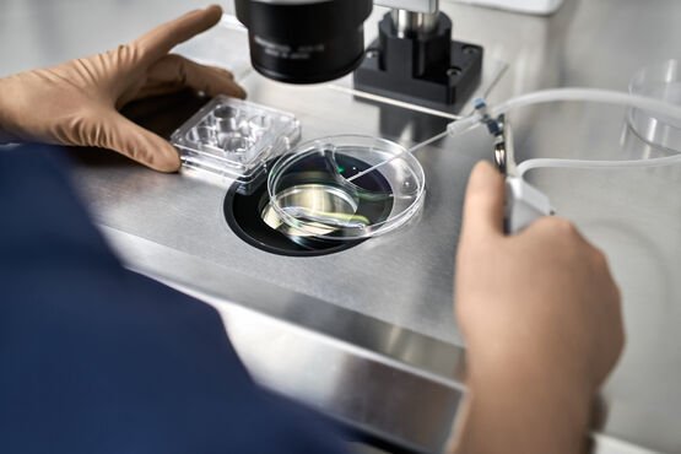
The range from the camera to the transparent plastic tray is 81.0 cm.
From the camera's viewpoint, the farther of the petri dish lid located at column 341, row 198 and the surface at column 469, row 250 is the petri dish lid located at column 341, row 198.
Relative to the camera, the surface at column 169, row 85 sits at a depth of 85.0 cm.
